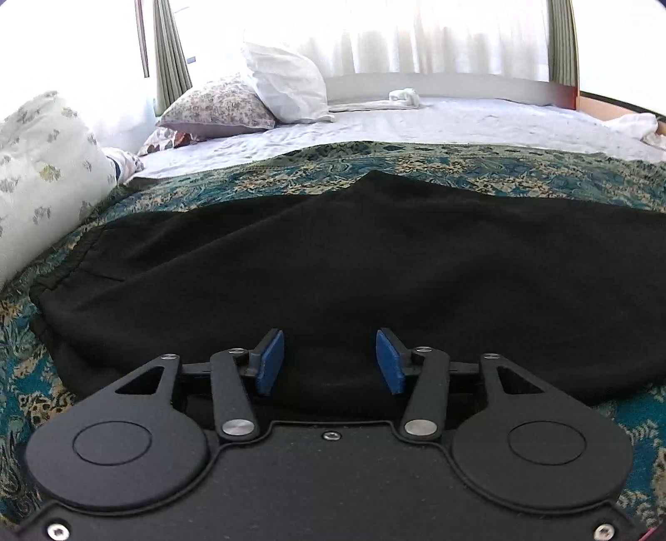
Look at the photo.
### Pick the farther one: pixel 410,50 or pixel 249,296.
pixel 410,50

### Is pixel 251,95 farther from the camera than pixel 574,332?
yep

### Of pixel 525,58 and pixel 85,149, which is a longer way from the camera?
pixel 525,58

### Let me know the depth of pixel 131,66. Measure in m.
~1.186 meters

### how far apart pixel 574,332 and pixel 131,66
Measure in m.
~1.970 meters

